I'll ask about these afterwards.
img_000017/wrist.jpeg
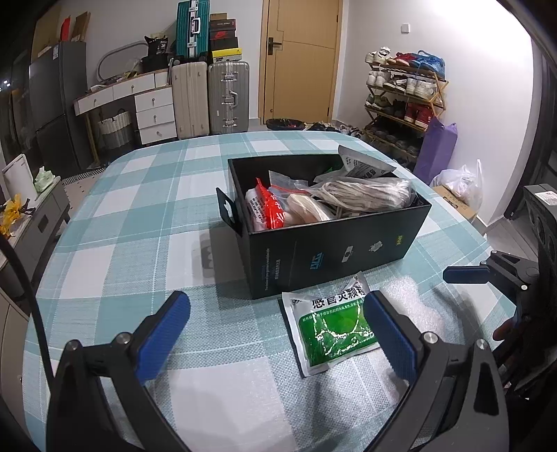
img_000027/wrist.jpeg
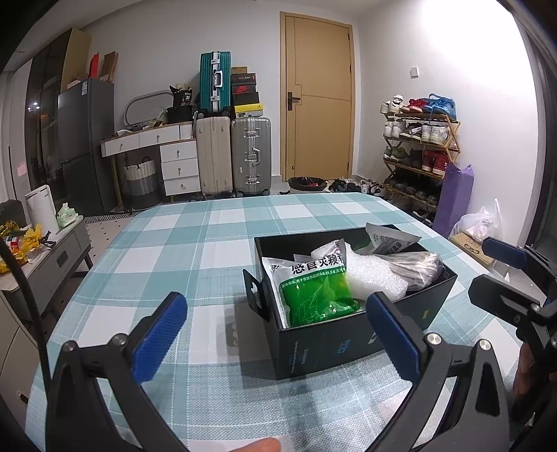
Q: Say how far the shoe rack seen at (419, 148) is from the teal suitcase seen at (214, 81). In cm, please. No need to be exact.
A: 179
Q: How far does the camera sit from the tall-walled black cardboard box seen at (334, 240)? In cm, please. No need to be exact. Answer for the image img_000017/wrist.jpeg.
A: 15
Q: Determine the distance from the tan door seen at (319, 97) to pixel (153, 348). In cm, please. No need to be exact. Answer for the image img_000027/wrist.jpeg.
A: 259
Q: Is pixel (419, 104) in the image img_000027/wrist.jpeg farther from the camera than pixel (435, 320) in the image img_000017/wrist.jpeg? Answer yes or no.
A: yes
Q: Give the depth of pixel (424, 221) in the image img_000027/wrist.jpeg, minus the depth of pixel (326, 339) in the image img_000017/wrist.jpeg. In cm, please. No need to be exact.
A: 117
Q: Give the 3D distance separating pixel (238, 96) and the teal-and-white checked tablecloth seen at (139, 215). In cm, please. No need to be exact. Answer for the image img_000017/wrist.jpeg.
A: 169
